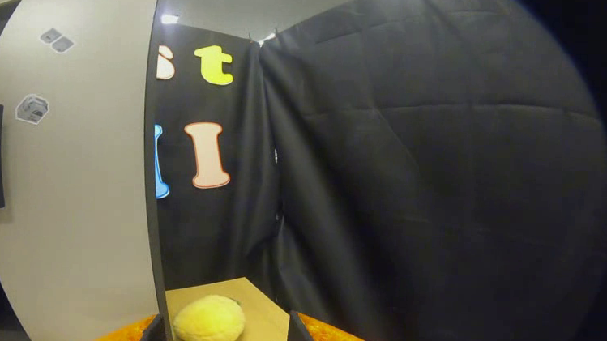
the surface at (138, 60) depth value: 292 millimetres
the surface at (282, 257) depth value: 1091 millimetres
the surface at (265, 158) depth value: 1186 millimetres
the surface at (130, 69) depth value: 284 millimetres
